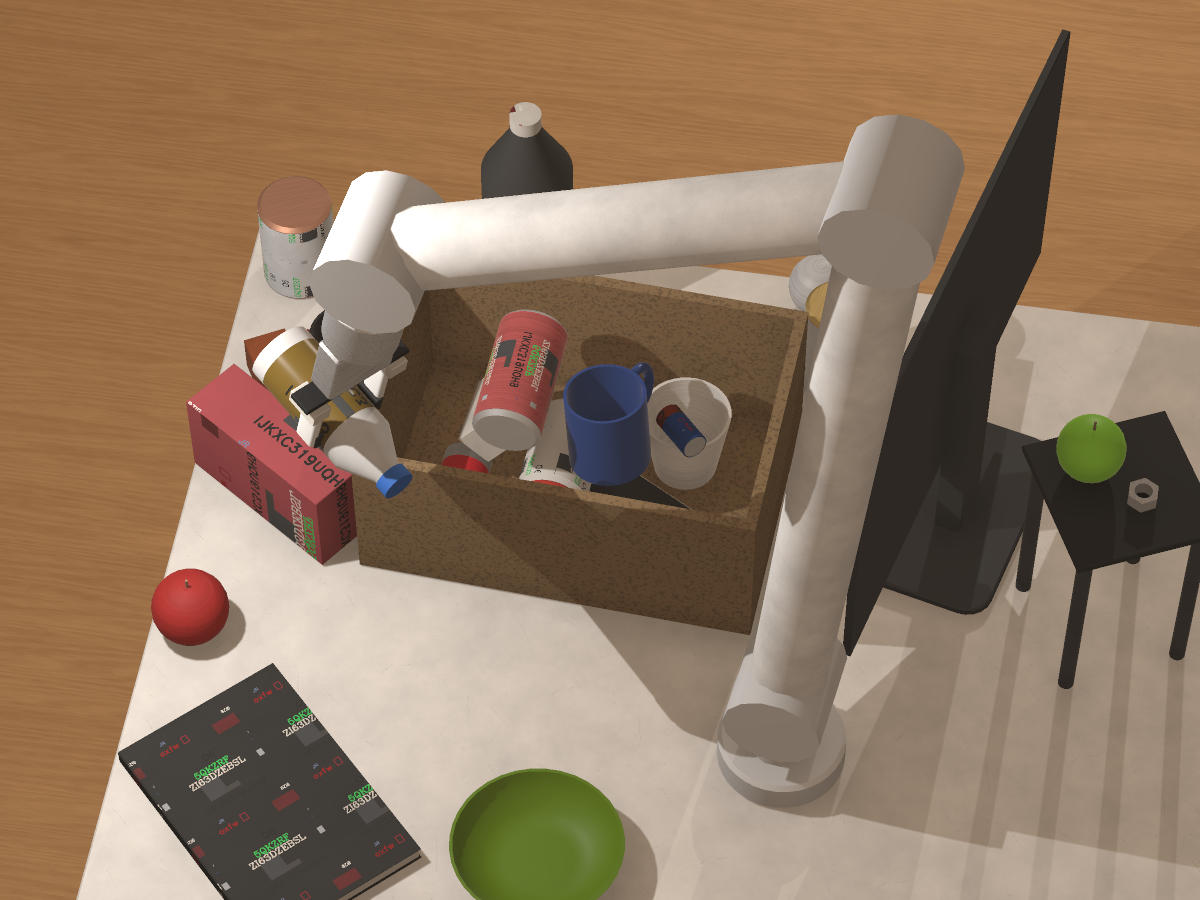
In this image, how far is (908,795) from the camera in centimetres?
365.3

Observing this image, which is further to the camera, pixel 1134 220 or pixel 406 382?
pixel 1134 220

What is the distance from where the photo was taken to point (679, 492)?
385.1cm

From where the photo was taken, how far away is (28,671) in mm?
4620

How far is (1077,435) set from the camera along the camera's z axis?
3.567 metres

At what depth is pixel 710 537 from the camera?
3.643m

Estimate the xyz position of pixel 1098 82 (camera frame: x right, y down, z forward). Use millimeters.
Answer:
(645, -476, 5158)

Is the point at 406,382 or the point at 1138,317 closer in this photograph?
the point at 406,382

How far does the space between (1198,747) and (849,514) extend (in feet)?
1.829

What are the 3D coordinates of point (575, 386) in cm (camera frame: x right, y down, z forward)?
(-2.3, -6.0, 375.0)

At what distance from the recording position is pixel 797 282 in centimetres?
395.0

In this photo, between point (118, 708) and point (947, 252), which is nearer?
point (118, 708)

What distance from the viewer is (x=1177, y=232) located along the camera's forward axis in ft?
16.431

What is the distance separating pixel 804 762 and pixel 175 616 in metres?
0.600

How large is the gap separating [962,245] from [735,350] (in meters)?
0.385

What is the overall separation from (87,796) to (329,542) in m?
0.855

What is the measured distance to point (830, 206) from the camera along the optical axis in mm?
2989
